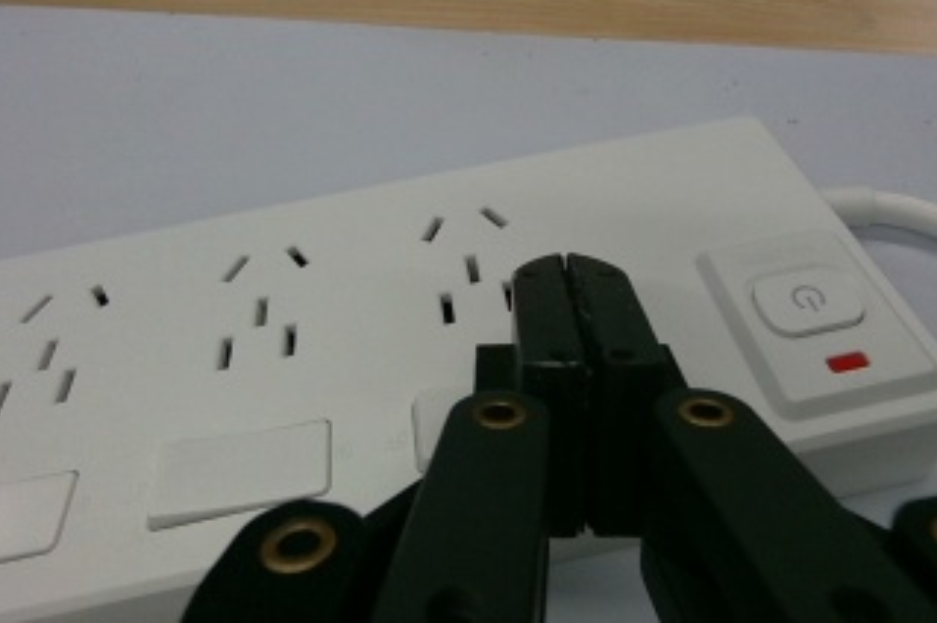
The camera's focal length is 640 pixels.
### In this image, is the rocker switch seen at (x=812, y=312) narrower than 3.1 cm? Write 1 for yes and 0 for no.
1

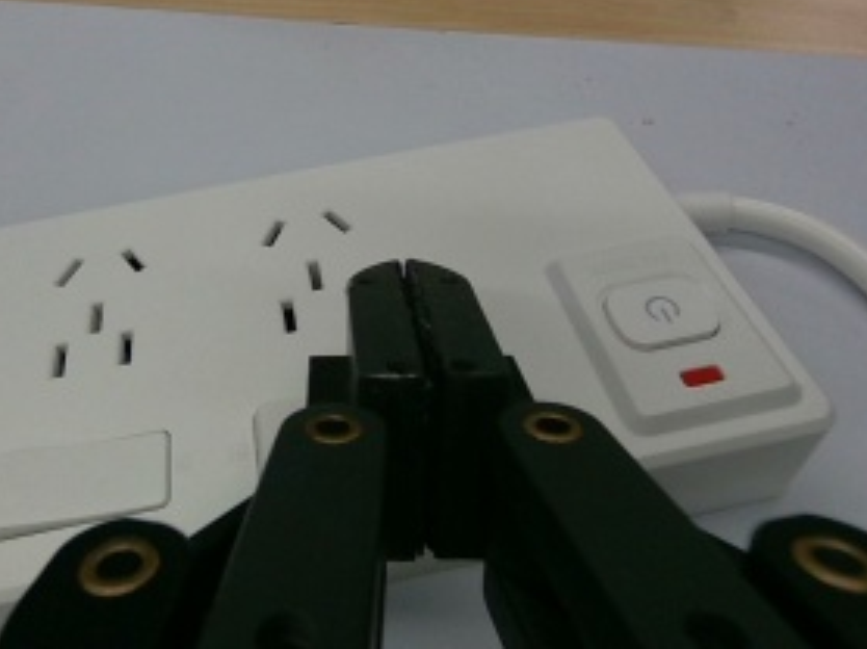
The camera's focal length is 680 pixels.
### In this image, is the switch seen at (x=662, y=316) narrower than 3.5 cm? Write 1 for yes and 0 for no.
1

